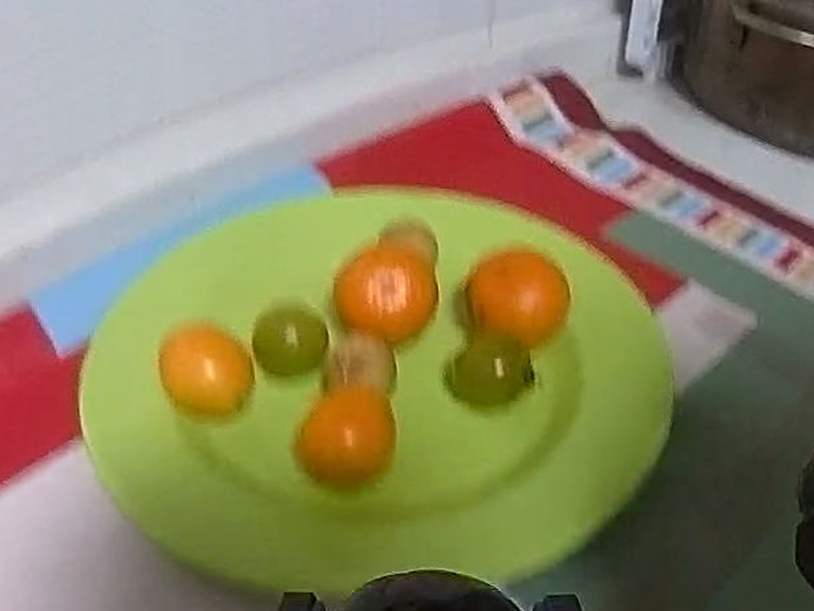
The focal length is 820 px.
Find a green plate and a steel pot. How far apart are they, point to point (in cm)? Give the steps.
Green plate: at (499, 494), depth: about 25.7 cm
Steel pot: at (809, 69), depth: about 41.8 cm
Gap across the image: about 30.7 cm
Depth gap = 41.8 - 25.7 = 16.1 cm
Straight-line distance = sqrt(gap across the image^2 + depth gap^2) = sqrt(30.7^2 + 16.1^2) = 34.7 cm
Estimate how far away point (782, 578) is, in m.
0.244
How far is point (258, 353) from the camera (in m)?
0.289
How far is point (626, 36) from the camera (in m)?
0.520
